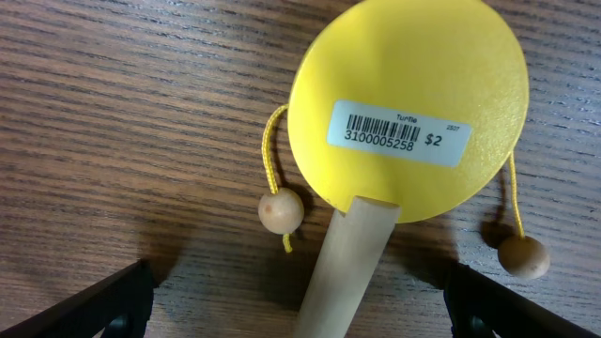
How much should the hand move up or down, in its own frame, to line up with the white barcode sticker?
Up 2.0 inches.
left or right of the gripper, the white barcode sticker?
Right.
